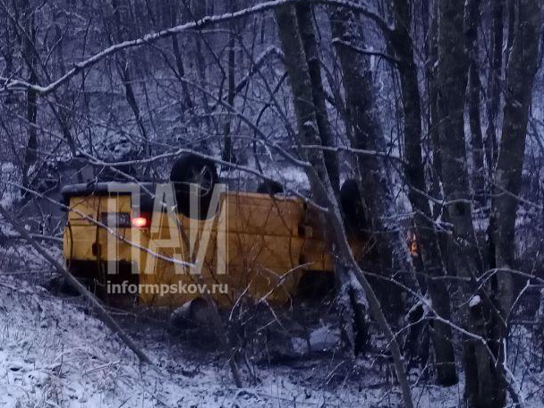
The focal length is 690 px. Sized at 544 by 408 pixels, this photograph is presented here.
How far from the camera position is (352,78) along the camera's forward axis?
283 inches

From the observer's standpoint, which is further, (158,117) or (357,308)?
(158,117)

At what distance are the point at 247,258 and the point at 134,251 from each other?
4.24ft

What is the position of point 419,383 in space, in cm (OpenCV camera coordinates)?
(154, 192, 763)

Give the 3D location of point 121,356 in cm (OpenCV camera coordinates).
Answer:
(-153, 155, 683)

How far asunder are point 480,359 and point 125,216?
3830 millimetres

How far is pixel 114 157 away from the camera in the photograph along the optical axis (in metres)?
8.13

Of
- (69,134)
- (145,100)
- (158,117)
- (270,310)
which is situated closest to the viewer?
(69,134)

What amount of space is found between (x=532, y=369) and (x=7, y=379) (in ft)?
17.3

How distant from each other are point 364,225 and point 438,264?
1105 mm

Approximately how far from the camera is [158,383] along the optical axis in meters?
6.50

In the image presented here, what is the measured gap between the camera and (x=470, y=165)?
26.5 ft

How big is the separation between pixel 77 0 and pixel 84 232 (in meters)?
6.11

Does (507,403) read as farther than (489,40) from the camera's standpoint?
No

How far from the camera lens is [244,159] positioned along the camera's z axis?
954cm

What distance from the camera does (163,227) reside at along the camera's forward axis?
7378 millimetres

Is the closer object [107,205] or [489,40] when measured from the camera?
[107,205]

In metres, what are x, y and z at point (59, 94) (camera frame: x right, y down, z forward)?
(-2.59, -1.34, 8.18)

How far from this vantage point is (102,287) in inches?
318

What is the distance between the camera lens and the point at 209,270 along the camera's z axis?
7.58 metres

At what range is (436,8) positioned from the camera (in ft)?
24.5

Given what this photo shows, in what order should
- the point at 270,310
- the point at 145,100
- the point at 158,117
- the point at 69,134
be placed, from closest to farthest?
the point at 69,134, the point at 270,310, the point at 158,117, the point at 145,100

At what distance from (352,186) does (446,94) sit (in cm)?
222
